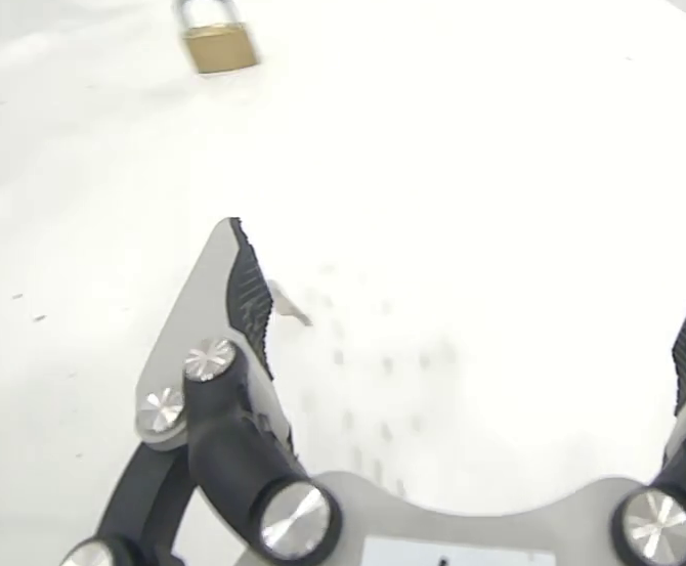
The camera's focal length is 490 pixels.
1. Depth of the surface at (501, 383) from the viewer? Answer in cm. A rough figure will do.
23 centimetres
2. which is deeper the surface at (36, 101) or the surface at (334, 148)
The surface at (36, 101)
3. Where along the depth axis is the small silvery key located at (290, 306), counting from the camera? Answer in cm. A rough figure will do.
27 centimetres
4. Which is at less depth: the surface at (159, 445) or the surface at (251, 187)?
The surface at (159, 445)
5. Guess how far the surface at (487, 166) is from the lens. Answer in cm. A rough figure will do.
29 centimetres
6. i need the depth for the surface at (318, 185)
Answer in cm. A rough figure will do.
30 centimetres
